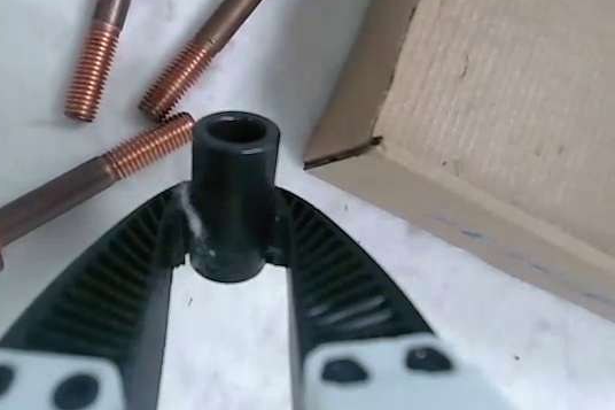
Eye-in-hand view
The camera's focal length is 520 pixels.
To fit around the black sleeve, the fingers should spread 0.9 inches.
The estimate for the length of the black sleeve is 1.7 inches.
Comparing the black sleeve with the cardboard box, the object at greater depth is the cardboard box.
